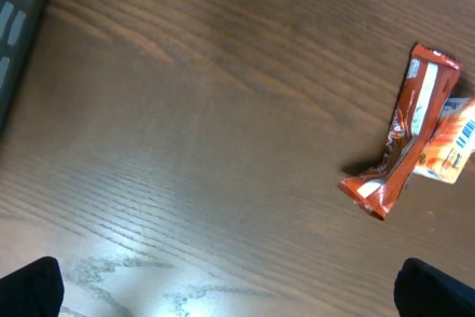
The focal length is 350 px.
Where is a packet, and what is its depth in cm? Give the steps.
Position in the image: (374, 189)
Edge pixels: (360, 206), (443, 55)
Size in pixels = sqrt((443 - 360)**2 + (206 - 55)**2) = 172 px
Actual size ~ 16.9 cm
Depth = focal length * actual size / size in pixels = 350 * 16.9 / 172 = 34.4 cm
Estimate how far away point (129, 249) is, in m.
0.34
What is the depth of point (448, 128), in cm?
30.3
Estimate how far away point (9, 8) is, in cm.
25.5
